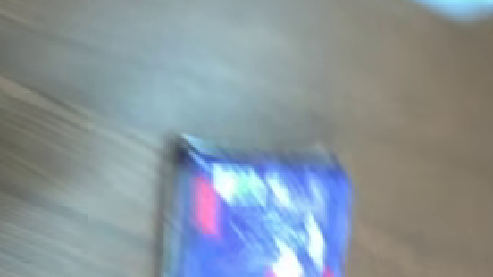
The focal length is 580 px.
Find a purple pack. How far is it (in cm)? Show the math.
Position in the image: (259, 204)
Edges: (166, 227), (347, 245)
Size in pixels = √((347 - 166)² + (245 - 227)²) = 182 px
True size ≈ 14.0 cm
Distance from the camera = focal length × true size / size in pixels = 580 × 14.0 / 182 = 44.6 cm
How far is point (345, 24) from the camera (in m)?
0.501
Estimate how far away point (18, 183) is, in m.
0.431
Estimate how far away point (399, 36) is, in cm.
51.4
